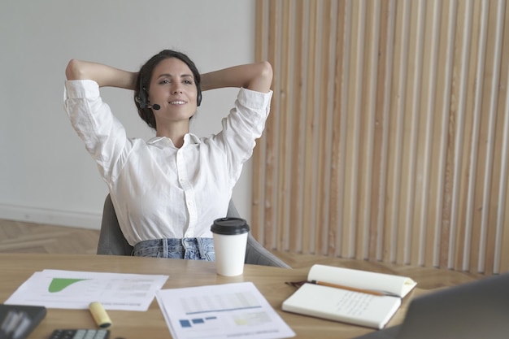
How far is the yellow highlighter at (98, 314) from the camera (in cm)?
114.5
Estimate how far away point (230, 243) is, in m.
1.396
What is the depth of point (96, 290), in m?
1.306
